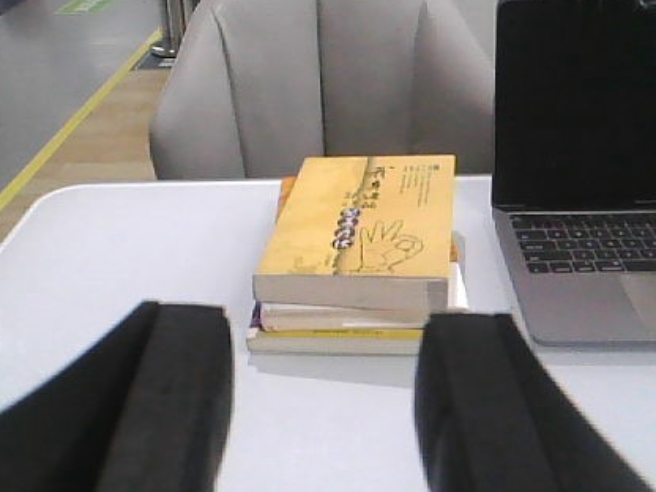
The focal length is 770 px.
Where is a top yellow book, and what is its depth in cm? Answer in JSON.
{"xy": [363, 232], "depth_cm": 61.9}
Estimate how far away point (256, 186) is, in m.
0.85
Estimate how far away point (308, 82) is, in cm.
110.9
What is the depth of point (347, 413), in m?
0.53
